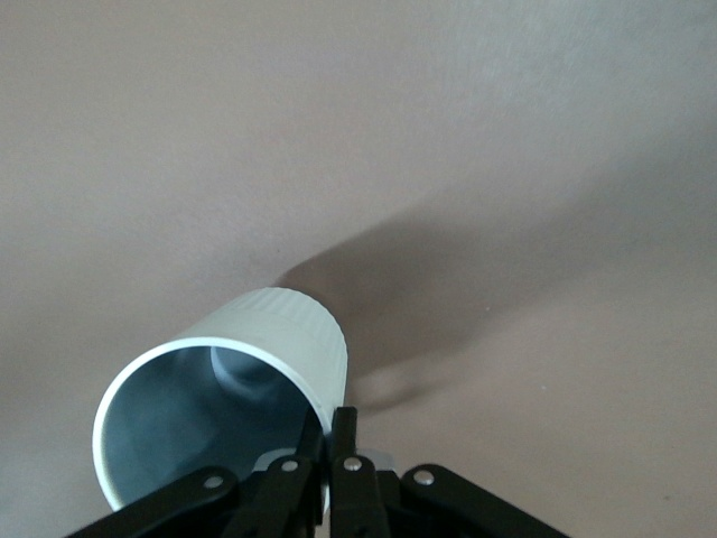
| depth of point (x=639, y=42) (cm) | 20.1 |
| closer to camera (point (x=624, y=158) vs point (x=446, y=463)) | point (x=624, y=158) |
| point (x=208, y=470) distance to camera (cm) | 11.1 |
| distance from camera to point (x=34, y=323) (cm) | 29.3 |
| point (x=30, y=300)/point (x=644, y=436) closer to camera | point (x=644, y=436) |
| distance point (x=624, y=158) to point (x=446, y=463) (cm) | 20.2 |
